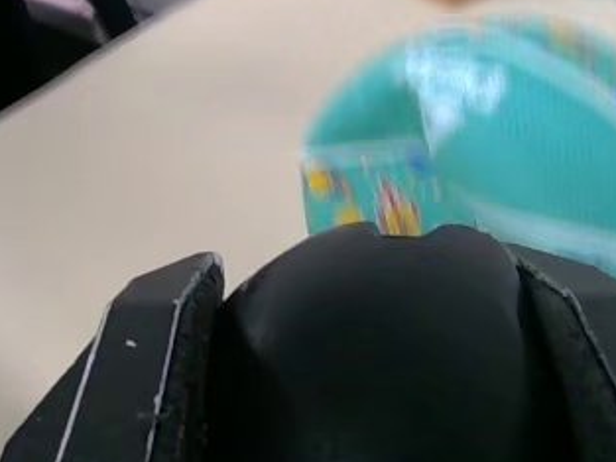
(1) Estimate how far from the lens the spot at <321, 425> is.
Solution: 6.8 centimetres
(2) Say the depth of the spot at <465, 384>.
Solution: 7.0 centimetres
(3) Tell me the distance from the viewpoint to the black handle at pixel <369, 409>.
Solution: 6.8 centimetres
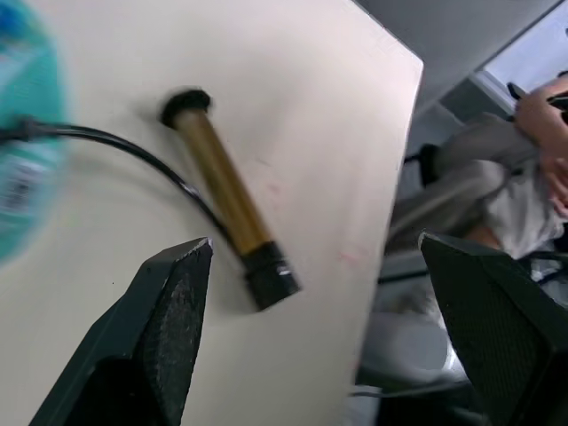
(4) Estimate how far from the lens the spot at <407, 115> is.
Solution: 50.4 centimetres
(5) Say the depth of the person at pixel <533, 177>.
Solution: 80.2 centimetres
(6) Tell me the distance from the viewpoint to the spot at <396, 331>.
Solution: 44.6 centimetres
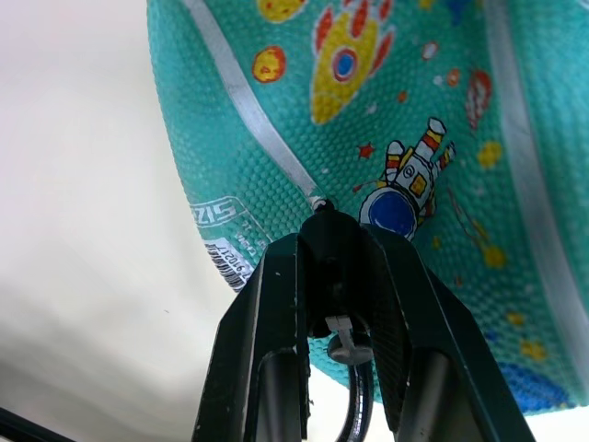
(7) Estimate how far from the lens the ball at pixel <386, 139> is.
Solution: 10.8 centimetres
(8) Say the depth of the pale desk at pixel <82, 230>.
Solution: 14.7 centimetres
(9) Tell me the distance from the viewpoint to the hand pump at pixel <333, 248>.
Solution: 8.5 centimetres
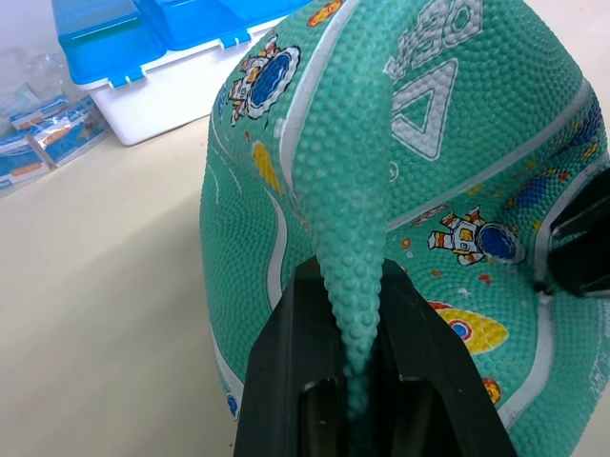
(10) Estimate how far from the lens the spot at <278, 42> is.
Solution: 9.1 centimetres
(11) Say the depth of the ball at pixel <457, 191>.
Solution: 13.2 centimetres
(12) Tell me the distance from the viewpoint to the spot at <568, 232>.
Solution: 12.6 centimetres
